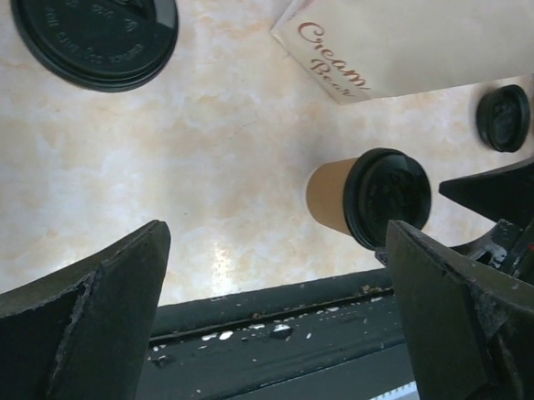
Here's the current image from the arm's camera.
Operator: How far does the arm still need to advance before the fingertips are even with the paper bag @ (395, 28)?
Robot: ~0.194 m
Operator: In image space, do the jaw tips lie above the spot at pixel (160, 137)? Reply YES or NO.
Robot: NO
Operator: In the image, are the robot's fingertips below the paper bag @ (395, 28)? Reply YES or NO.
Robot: YES
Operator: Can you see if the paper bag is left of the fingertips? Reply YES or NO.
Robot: NO
